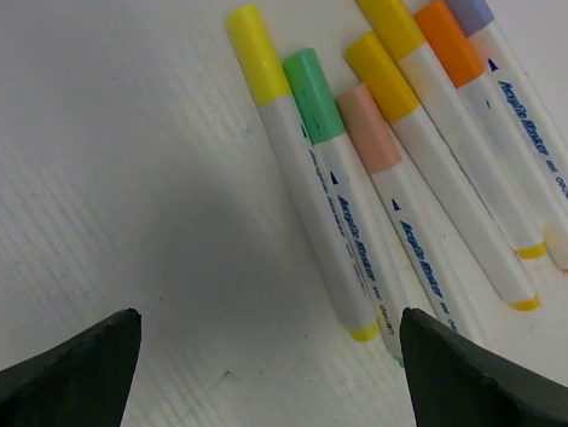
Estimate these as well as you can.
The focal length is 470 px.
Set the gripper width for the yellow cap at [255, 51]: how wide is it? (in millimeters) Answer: About 13 mm.
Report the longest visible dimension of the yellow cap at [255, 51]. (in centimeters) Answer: About 3.1 cm.
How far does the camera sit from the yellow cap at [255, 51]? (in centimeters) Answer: About 15.5 cm.
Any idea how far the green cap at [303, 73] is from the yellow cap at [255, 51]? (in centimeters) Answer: About 1.7 cm.
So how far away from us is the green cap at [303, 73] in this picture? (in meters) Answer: About 0.158 m.
